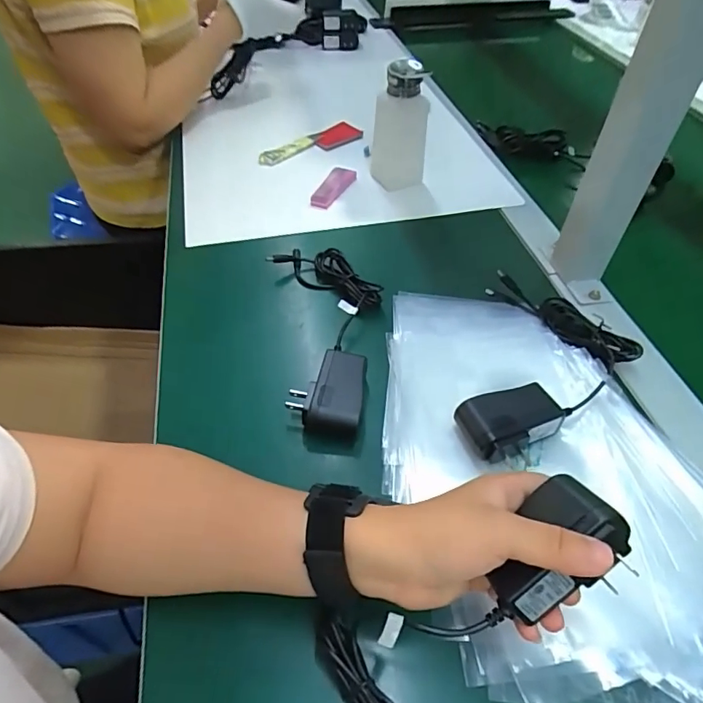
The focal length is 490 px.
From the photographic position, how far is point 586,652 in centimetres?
29.5

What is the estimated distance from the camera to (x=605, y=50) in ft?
3.813

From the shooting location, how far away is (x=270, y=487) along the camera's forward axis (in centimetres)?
30.0

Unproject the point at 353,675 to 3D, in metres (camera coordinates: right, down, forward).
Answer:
(0.001, 0.177, 0.268)

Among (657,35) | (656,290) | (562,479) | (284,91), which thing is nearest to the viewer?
(562,479)

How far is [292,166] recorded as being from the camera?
668mm

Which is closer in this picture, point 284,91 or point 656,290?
point 284,91

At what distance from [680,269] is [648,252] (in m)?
0.069

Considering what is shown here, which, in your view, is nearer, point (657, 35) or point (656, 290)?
point (657, 35)

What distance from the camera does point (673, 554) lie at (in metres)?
0.322

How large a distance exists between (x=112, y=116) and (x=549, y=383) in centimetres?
62.5

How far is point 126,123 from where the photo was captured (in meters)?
0.630

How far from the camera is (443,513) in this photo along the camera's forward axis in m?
0.256

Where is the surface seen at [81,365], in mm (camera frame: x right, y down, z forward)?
(-459, 24, 835)

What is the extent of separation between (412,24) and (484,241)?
0.733 metres

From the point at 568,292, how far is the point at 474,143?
1.062 ft

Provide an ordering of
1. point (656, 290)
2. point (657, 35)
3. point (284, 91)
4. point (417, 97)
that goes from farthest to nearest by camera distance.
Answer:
point (656, 290), point (284, 91), point (417, 97), point (657, 35)

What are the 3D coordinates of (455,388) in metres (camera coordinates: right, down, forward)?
(0.088, 0.031, 0.414)

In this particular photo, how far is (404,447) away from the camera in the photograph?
0.382 m

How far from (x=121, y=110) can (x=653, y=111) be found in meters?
0.594

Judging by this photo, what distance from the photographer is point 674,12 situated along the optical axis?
0.361 meters

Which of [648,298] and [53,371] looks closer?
[53,371]

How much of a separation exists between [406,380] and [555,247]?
24.6 cm
